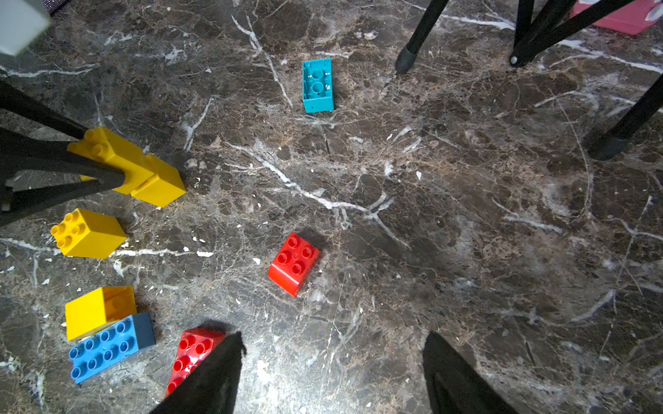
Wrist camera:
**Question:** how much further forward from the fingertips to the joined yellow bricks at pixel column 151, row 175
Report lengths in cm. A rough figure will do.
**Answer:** 14 cm.

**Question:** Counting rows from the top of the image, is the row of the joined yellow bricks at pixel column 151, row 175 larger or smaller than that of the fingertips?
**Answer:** Smaller.

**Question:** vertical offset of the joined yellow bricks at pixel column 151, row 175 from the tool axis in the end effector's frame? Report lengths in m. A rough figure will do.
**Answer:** Up by 0.02 m.

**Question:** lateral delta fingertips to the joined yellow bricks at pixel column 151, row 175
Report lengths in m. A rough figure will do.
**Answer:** Left by 0.17 m.

